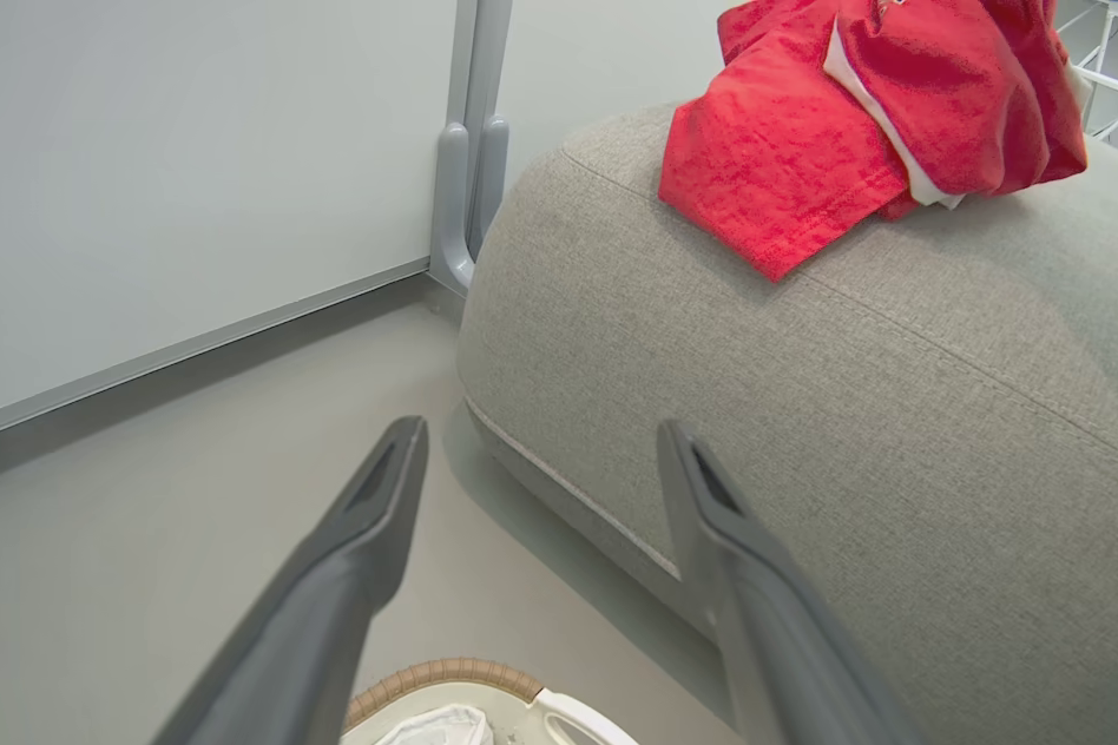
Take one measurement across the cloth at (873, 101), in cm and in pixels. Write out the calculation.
Real span ≈ 20.4 cm
Edges: (662, 176), (1057, 36)
Span in pixels = √((1057 - 662)² + (176 - 36)²) = 419 px
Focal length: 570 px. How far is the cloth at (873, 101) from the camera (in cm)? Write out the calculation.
Depth = focal length × real span / span in pixels = 570 × 20.4 / 419 = 27.8 cm
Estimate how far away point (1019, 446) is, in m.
0.26
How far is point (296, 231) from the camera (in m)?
0.55
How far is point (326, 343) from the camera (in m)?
0.67
